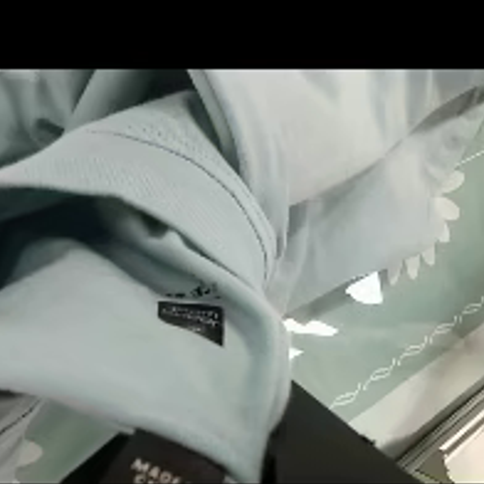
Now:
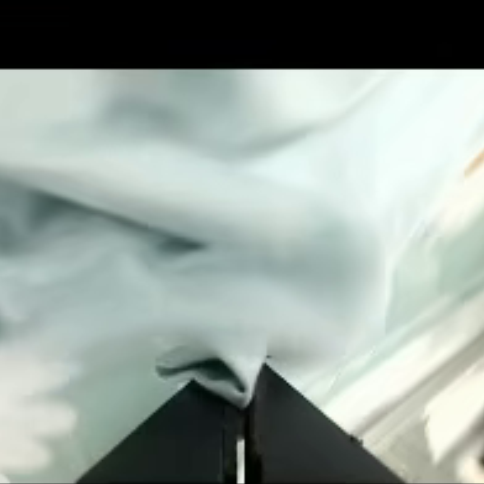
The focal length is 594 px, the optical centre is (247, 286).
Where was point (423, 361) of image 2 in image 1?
[428, 403]
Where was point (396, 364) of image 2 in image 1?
[393, 406]
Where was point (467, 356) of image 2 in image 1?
out of view
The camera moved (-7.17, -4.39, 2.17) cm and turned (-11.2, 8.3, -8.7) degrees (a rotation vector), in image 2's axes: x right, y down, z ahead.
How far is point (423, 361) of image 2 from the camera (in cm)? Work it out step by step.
Same point in image 1: (428, 403)
Lens distortion: small
Corrected for the turn = (428, 403) rotated by (11.2, -8.3, 8.7) degrees = (325, 302)
Shift in x = 325 − 423 = -98 px
Pixels from centre = 325 − 247 = 78 px
Depth = (focal length × move right − pixels from centre × move ahead) / shift = (594 × (-7.17) − 78 × 2.17) / (-98) = (-4258.98 − 169.26) / (-98) = -4428.24 / (-98) = 45.2 cm
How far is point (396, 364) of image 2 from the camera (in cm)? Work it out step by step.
Same point in image 1: (393, 406)
Lens distortion: small
Corrected for the turn = (393, 406) rotated by (11.2, -8.3, 8.7) degrees = (292, 300)
Shift in x = 292 − 396 = -104 px
Pixels from centre = 292 − 247 = 45 px
Depth = (focal length × move right − pixels from centre × move ahead) / shift = (594 × (-7.17) − 45 × 2.17) / (-104) = (-4258.98 − 97.65) / (-104) = -4356.63 / (-104) = 41.9 cm
